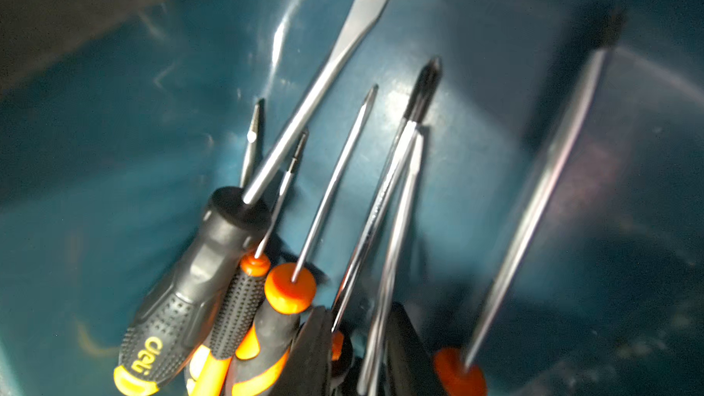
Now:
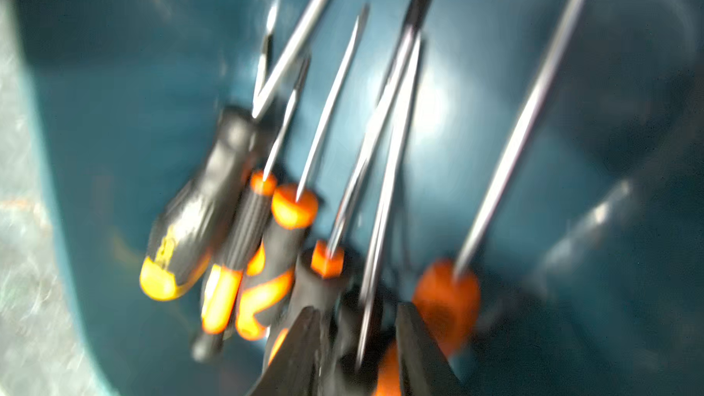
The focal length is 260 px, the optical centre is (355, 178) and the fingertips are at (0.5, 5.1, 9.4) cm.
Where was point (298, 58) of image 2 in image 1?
[296, 137]
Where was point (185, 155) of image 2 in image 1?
[164, 238]
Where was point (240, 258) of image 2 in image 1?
[229, 345]
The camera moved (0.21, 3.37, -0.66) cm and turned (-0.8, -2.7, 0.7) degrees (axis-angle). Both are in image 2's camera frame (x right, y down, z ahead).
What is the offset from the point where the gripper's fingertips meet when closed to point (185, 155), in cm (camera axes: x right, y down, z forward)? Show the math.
In image 1: (164, 238)
Lens distortion: small
With the camera's turn undone = (164, 238) rotated by (0.8, 2.7, -0.7) degrees = (183, 234)
Shift in y = 234 - 155 = 79 px
Pixels from centre = 234 - 178 = 56 px
Depth = (focal length * move down - pixels from centre * move ahead) / shift = (260 * 3.37 - 56 * (-0.66)) / 79 = (876.2 - (-36.96)) / 79 = 913.16 / 79 = 11.6 cm
Right of the camera = (x - centre x) * depth / focal length = (185 - 355) * 11.6 / 260 = -7.6 cm
Down from the camera = (y - centre y) * depth / focal length = (155 - 178) * 11.6 / 260 = -1.0 cm
Offset = (right, down, depth) - fingertips = (-7.6, -1.0, 11.6) - (0.5, 5.1, 9.4) = (-8.1, -6.1, 2.2) cm
Between the fingers? no
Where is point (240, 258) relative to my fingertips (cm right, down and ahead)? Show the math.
In image 1: (229, 345)
Lens distortion: small
With the camera's turn undone = (229, 345) rotated by (0.8, 2.7, -0.7) degrees = (247, 338)
Shift in y = 338 - 258 = 80 px
Pixels from centre = 338 - 178 = 160 px
Depth = (focal length * move down - pixels from centre * move ahead) / shift = (260 * 3.37 - 160 * (-0.66)) / 80 = (876.2 - (-105.6)) / 80 = 981.8 / 80 = 12.3 cm
Right of the camera ~ -5.5 cm
Down from the camera ~ 3.6 cm
Offset = (right, down, depth) - fingertips = (-5.5, 3.6, 12.3) - (0.5, 5.1, 9.4) = (-6.0, -1.5, 2.9) cm
Between the fingers? no
